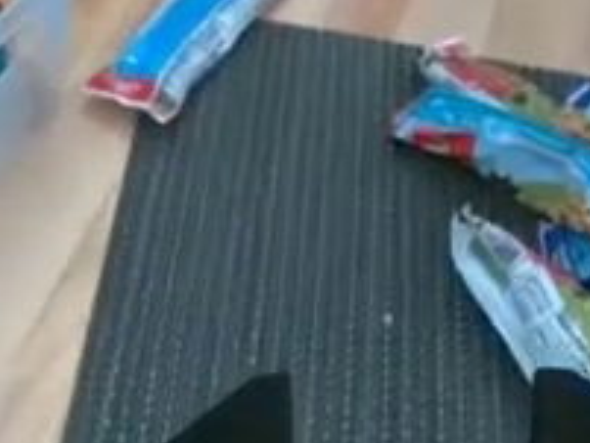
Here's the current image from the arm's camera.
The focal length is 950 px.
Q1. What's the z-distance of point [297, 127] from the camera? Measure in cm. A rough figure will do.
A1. 43 centimeters

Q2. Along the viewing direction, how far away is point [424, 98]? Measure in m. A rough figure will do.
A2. 0.42 meters

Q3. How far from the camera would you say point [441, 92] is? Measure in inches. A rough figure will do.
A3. 17 inches

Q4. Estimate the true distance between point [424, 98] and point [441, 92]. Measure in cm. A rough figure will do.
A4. 1 centimeter

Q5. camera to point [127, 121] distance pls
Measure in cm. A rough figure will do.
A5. 42 centimeters

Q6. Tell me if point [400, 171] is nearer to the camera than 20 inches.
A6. Yes

